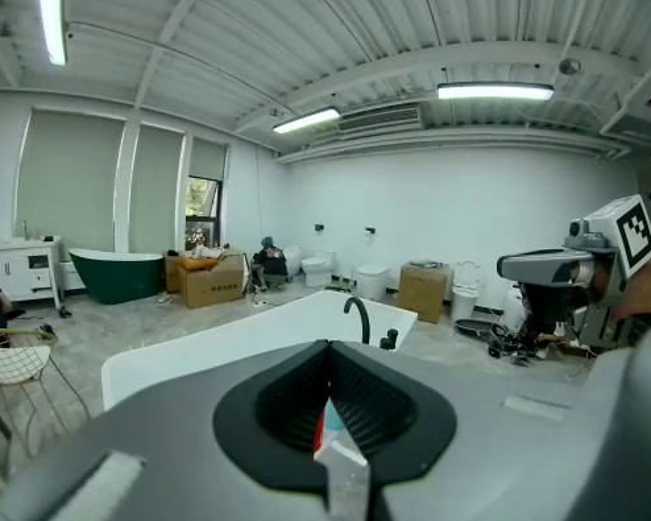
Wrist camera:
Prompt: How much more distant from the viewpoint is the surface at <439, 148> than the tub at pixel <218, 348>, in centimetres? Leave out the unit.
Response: 180

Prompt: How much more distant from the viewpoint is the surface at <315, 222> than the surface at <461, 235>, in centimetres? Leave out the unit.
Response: 133

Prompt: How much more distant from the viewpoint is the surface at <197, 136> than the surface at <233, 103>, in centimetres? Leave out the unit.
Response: 34

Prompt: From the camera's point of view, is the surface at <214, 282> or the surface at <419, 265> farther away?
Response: surface at <419, 265>

